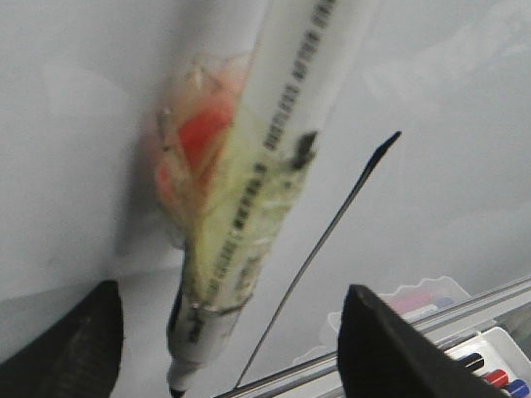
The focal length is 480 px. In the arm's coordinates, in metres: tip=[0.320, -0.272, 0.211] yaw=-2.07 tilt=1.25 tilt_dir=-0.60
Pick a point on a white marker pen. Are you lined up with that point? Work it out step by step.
White marker pen: pixel (256, 189)
Spot straight below the gripper: (231, 316)
Error right in the image ≈ -0.010 m, ignoring height (the point only appears right of the landing spot because of the viewpoint)
Error up in the image ≈ -0.002 m
Image right, in the arm's axes = (cos(yaw), sin(yaw)) = (cos(-2.07), sin(-2.07)) = (-0.479, -0.878)
Image up, in the arm's axes = (-sin(yaw), cos(yaw)) = (0.878, -0.479)
Move = error right × image right + error up × image up = -0.010 × (-0.479, -0.878) + (-0.002) × (0.878, -0.479) = (0.003, 0.010) m
Target = tip + move = (0.320, -0.272) + (0.003, 0.010) = (0.323, -0.262) m
Length of the move = √(0.003² + 0.010²) = 0.010 m
Lined up (within 0.02 m)? 0.010 < 0.02, so yes
